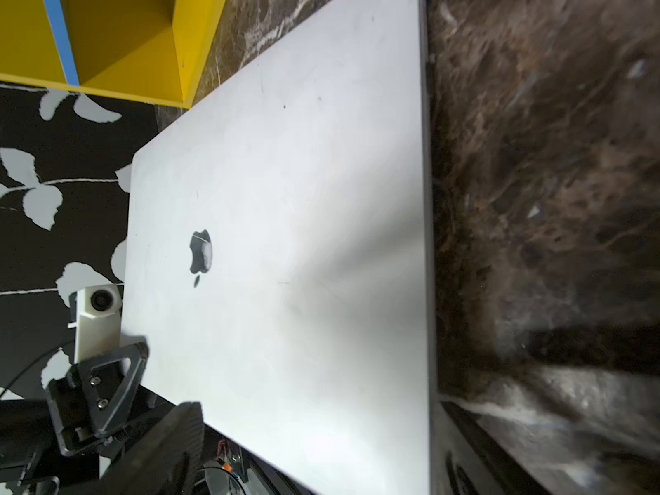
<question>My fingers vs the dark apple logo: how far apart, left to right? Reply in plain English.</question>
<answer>Roughly 8.5cm left for the dark apple logo.</answer>
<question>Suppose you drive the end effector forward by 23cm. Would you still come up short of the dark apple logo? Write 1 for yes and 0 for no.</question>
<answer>0</answer>
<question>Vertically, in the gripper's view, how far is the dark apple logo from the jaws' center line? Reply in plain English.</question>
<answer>0.4cm up in the wrist view.</answer>
